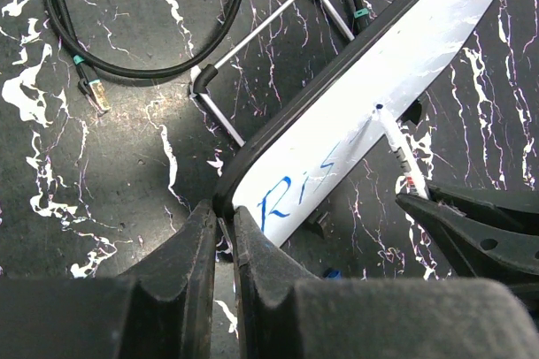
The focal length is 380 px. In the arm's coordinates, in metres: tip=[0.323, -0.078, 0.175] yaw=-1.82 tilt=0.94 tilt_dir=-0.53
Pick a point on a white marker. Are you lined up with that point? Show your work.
White marker: at (396, 138)
Where the gripper would land, going straight down: (152, 189)
Error right in the image ≈ 0.127 m
Error up in the image ≈ 0.034 m
Image right, in the arm's axes = (cos(yaw), sin(yaw)) = (cos(-1.82), sin(-1.82)) = (-0.247, -0.969)
Image up, in the arm's axes = (-sin(yaw), cos(yaw)) = (0.969, -0.247)
Move = error right * image right + error up * image up = 0.127 * (-0.247, -0.969) + 0.034 * (0.969, -0.247) = (0.002, -0.131) m
Goal = tip + move = (0.323, -0.078) + (0.002, -0.131) = (0.325, -0.209) m
Length of the move = sqrt(0.002^2 + (-0.131)^2) = 0.131 m
Lined up (within 0.02 m)? 0.131 >= 0.02, so no
